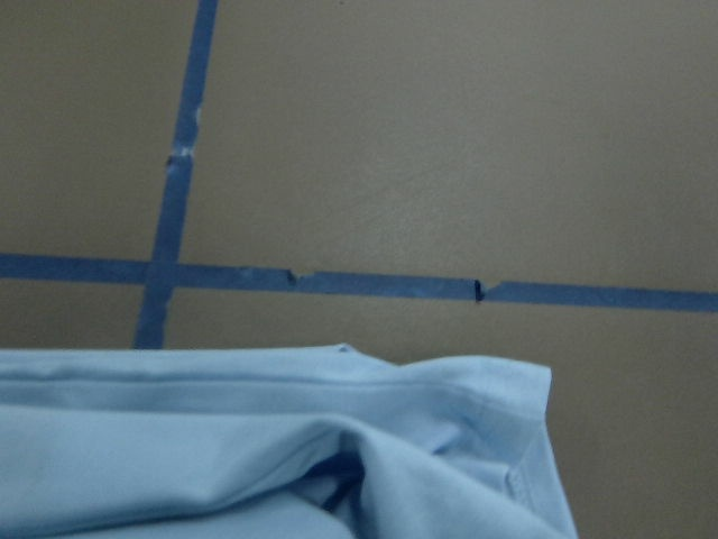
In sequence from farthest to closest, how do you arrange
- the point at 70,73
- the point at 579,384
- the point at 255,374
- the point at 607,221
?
the point at 607,221, the point at 70,73, the point at 579,384, the point at 255,374

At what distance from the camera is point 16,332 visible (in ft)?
0.589

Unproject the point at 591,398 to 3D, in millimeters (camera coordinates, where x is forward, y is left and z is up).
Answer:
(208, -93, -52)

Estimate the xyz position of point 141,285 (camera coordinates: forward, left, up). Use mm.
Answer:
(198, 83, -7)

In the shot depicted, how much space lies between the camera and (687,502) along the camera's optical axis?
19.3cm

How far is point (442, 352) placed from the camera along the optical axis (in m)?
0.208

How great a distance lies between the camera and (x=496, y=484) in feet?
0.622

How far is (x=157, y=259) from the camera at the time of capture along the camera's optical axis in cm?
20.4

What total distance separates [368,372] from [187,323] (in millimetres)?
70

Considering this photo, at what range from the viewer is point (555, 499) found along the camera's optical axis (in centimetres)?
18.8

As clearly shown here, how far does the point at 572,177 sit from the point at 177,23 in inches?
8.66

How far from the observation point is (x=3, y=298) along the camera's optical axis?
18.3cm

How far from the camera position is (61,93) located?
22.8cm

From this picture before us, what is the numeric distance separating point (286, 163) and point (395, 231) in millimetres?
58

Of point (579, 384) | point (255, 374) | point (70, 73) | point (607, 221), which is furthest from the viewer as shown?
point (607, 221)

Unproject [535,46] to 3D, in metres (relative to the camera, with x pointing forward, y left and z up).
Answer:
(0.327, -0.110, 0.139)

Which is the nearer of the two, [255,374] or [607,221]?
[255,374]

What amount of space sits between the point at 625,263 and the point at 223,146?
0.196 metres

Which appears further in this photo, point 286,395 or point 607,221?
point 607,221

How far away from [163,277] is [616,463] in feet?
0.614

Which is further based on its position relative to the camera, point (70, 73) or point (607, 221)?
point (607, 221)

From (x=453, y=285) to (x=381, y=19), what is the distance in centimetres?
17.7

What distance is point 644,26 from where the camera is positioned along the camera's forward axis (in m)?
0.370
